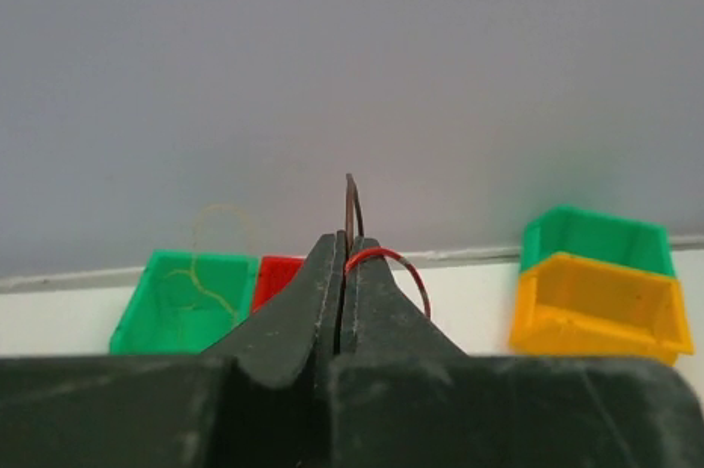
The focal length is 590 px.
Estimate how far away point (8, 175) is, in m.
0.665
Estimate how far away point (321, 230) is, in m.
0.790
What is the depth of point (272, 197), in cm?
74.9
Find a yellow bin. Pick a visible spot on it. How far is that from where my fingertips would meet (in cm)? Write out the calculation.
Where the fingertips would meet: pixel (351, 246), depth ~ 14.9 cm
Yellow bin: pixel (583, 305), depth ~ 72.9 cm
Ahead = object depth - fingertip depth = 72.9 - 14.9 = 58.0 cm
Right of the fingertips ~ 26.5 cm
Down from the fingertips ~ 13.7 cm
Total distance = sqrt(ahead**2 + right**2 + down**2) = sqrt(58.0**2 + 26.5**2 + 13.7**2) = 65.2 cm
